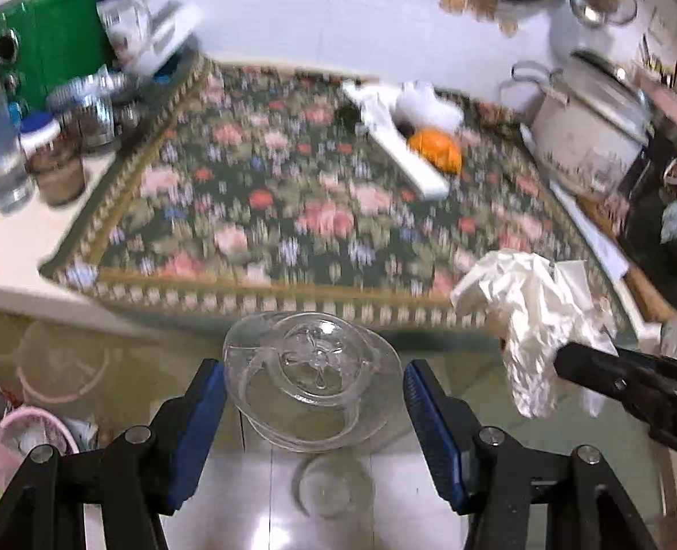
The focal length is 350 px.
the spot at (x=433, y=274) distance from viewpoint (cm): 36
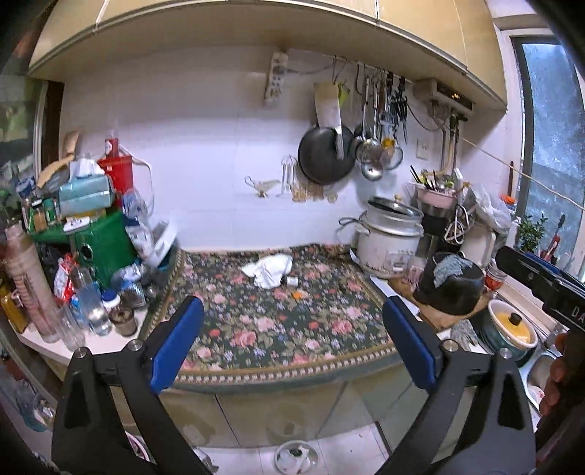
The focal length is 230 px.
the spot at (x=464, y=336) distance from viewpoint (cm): 46
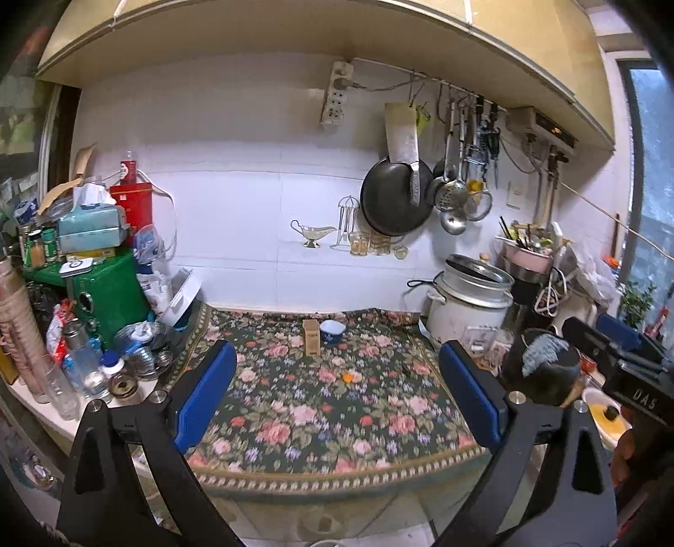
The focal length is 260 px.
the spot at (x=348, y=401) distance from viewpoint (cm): 51
